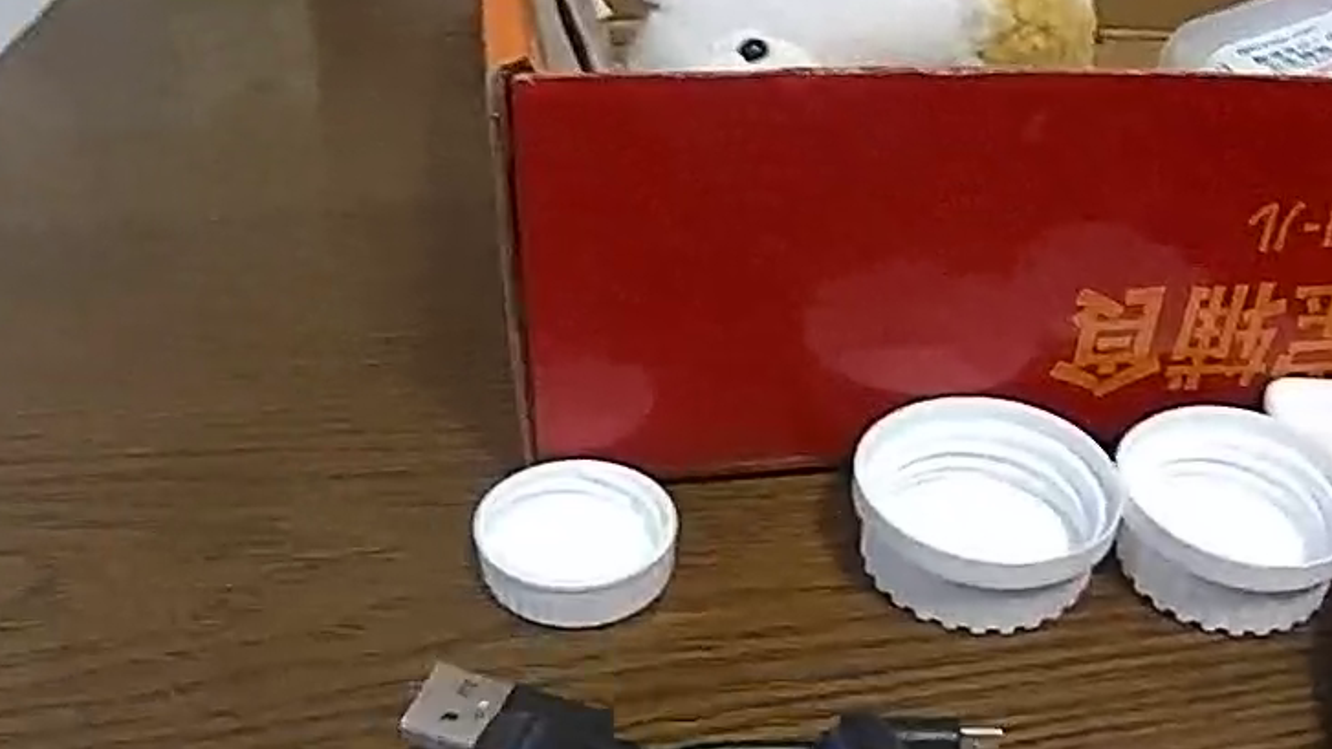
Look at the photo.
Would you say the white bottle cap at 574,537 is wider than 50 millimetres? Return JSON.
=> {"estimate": false}
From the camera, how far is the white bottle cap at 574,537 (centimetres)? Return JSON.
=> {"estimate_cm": 20.4}
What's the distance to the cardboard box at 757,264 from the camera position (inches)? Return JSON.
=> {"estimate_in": 7.9}
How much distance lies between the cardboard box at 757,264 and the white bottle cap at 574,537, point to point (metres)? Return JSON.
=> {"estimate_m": 0.049}
